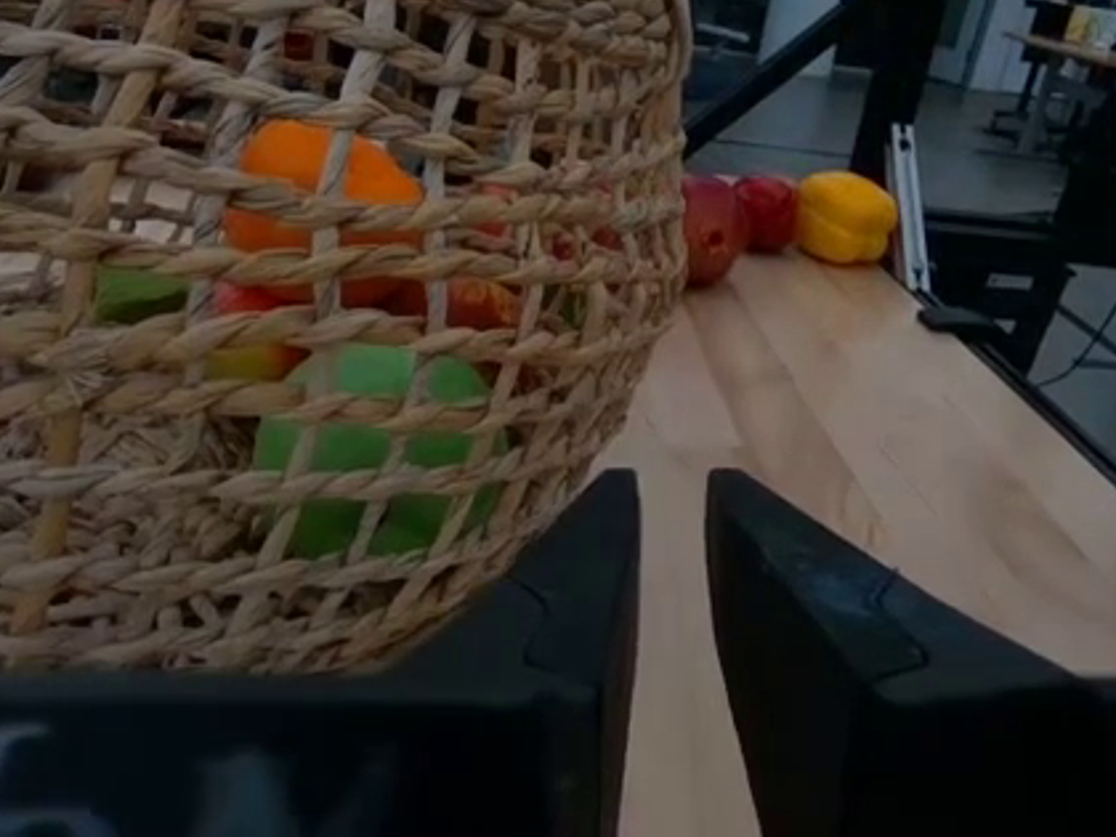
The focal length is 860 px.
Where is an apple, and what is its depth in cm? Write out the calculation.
Location: (716, 229)
Endpoints: (714, 179), (714, 282)
Size in pixels = 282 - 179 = 103 px
Real size ≈ 7.6 cm
Depth = focal length × real size / size in pixels = 860 × 7.6 / 103 = 63.5 cm
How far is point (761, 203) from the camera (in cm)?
70.7
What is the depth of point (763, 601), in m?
0.082
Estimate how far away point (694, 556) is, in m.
0.356
